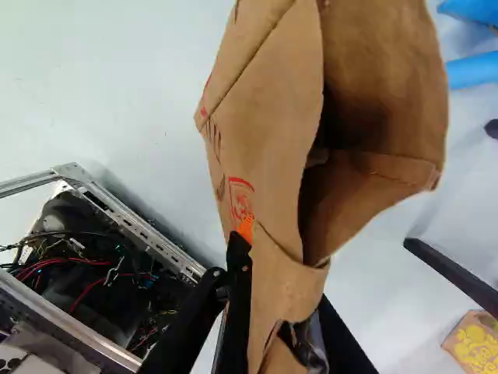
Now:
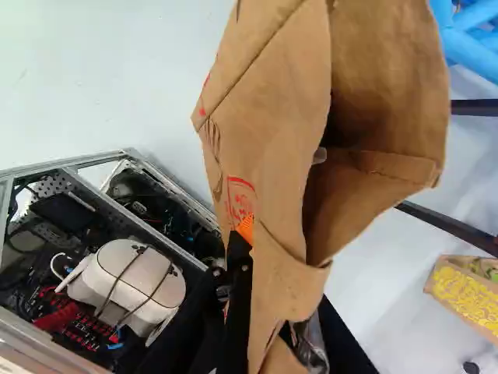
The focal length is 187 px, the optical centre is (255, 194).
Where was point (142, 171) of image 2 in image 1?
[82, 195]
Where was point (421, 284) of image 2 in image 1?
[439, 340]
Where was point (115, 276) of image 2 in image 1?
out of view
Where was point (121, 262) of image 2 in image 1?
out of view
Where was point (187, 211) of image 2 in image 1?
[144, 249]
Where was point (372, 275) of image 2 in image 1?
[381, 328]
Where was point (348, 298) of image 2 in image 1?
hidden
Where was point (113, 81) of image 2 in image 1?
[53, 73]
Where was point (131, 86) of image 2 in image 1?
[74, 81]
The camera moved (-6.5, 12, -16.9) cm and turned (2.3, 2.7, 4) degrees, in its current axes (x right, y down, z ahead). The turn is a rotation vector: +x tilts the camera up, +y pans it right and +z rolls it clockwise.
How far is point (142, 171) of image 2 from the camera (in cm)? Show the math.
Match in image 1: (82, 195)
Lens distortion: small
With the camera's turn undone = (82, 195) rotated by (-2.3, -2.7, -4) degrees = (65, 216)
Parallax in x = 65 − 142 = -77 px
Pixels from centre = 65 − 255 = -190 px
Depth = (focal length × move right − pixels from centre × move ahead) ÷ parallax = (187 × (-6.5) − (-190) × (-16.9)) ÷ (-77) = (-1215.5 − 3211) ÷ (-77) = -4426.5 ÷ (-77) = 57.5 cm
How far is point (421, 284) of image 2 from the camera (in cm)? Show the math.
Match in image 1: (439, 340)
Lens distortion: too large to triangulate
Estimated depth ≈ 88.1 cm
